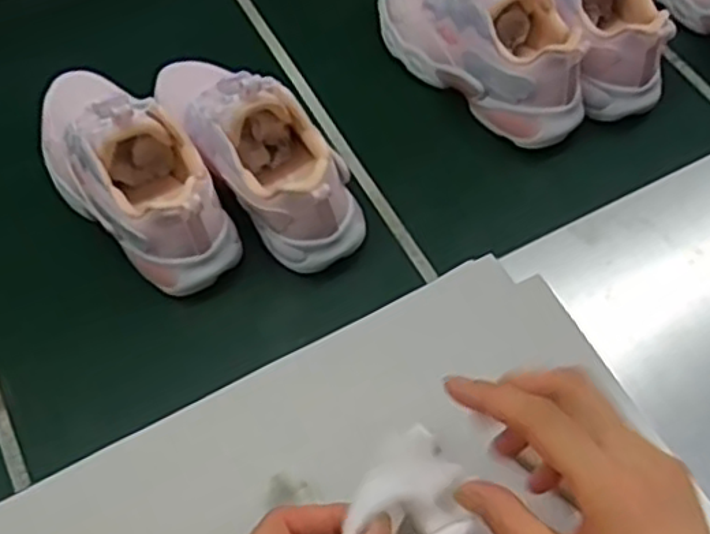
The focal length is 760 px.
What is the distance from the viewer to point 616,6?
0.662 m

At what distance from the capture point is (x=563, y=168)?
63.6cm

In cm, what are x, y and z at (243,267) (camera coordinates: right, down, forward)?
(-8.4, 0.0, 58.5)

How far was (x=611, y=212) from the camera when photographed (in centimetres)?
56.4

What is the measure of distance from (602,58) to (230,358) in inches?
14.67

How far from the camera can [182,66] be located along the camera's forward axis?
0.640m

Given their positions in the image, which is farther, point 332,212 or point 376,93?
point 376,93

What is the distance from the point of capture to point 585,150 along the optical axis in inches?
25.58

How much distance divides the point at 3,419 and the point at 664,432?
441 millimetres

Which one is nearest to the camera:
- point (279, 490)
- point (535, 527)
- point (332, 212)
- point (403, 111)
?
point (535, 527)

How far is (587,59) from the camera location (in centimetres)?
61.5

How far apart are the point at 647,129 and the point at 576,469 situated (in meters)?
0.459

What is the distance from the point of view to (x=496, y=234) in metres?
0.596

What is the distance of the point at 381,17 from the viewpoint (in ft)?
2.289

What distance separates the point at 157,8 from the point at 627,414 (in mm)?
564

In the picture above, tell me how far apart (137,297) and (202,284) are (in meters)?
0.053

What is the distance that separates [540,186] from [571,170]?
0.037 metres

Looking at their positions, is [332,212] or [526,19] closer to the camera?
[332,212]

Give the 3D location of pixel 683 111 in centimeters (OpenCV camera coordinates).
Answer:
(28.9, -13.7, 66.7)

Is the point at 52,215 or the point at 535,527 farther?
the point at 52,215

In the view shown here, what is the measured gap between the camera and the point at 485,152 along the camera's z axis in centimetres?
64.6

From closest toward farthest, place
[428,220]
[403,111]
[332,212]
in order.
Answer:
[332,212], [428,220], [403,111]

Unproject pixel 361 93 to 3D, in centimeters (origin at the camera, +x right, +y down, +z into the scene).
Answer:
(0.6, -15.2, 67.8)
